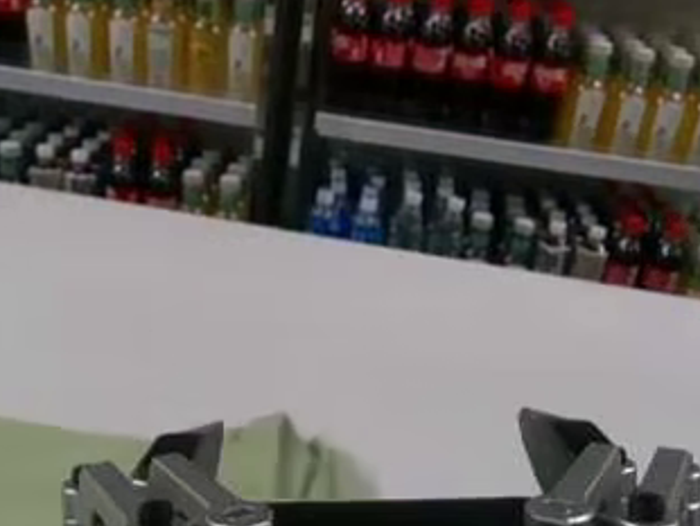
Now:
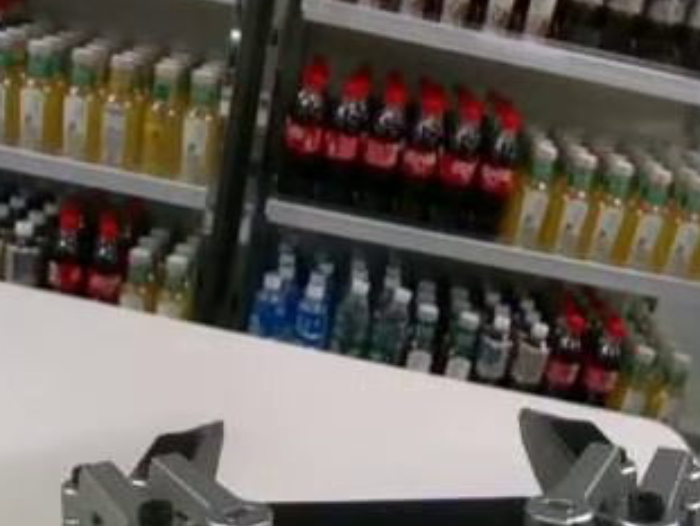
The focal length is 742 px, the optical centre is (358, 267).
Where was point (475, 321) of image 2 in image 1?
[530, 227]
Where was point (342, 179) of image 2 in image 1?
[391, 88]
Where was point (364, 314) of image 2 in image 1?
[418, 225]
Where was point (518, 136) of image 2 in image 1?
[571, 33]
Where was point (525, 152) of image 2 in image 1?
[578, 49]
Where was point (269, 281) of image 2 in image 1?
[322, 195]
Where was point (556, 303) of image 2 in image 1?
[613, 206]
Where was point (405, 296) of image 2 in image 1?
[458, 205]
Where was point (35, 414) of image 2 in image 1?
[114, 312]
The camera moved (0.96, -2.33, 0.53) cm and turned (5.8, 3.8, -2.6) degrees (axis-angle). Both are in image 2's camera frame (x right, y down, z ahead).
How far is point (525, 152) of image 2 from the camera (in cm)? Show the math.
Match in image 1: (578, 49)
Lens distortion: small
Without the rotation = (578, 49) rotated by (-5.8, -3.8, 2.6) degrees = (529, 140)
Parallax in y = 140 - 152 = -12 px
Pixels from centre = 140 - 267 = -127 px
Depth = (focal length × move down - pixels from centre × move ahead) / parallax = (742 × (-2.33) - (-127) × 0.53) / (-12) = (-1728.86 - (-67.31)) / (-12) = -1661.55 / (-12) = 138.5 cm
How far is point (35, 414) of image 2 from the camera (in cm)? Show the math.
Match in image 1: (114, 312)
Lens distortion: small
Without the rotation = (114, 312) rotated by (-5.8, -3.8, 2.6) degrees = (52, 377)
Parallax in y = 377 - 414 = -37 px
Pixels from centre = 377 - 267 = 110 px
Depth = (focal length × move down - pixels from centre × move ahead) / parallax = (742 × (-2.33) - 110 × 0.53) / (-37) = (-1728.86 - 58.3) / (-37) = -1787.16 / (-37) = 48.3 cm
